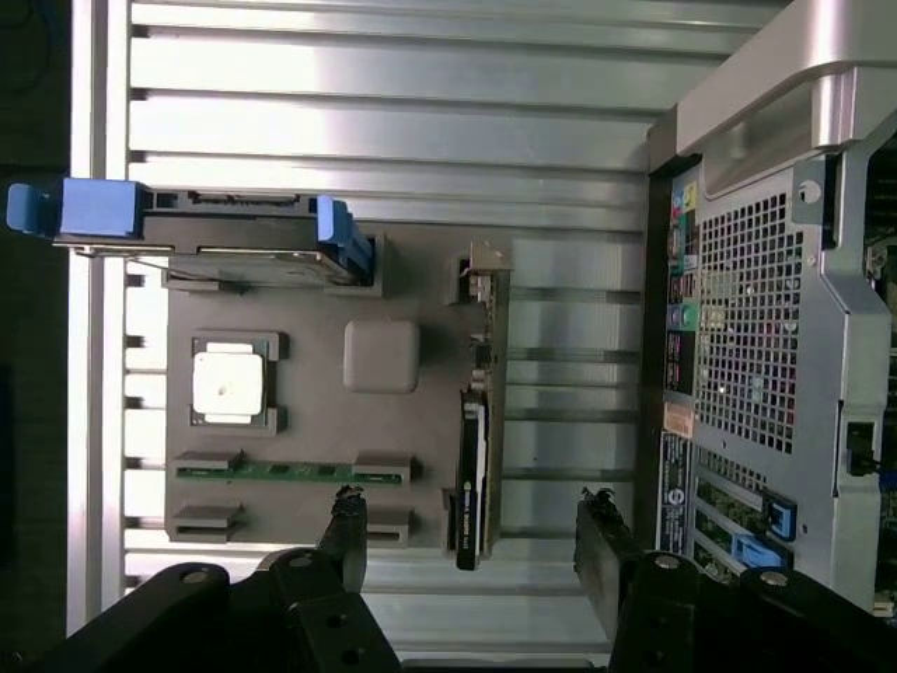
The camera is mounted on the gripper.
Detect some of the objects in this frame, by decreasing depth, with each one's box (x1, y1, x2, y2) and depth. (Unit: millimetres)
- gray motherboard fixture: [7, 179, 512, 569], 355 mm
- green RAM stick: [177, 460, 402, 485], 342 mm
- gray motherboard fixture: [636, 0, 897, 609], 240 mm

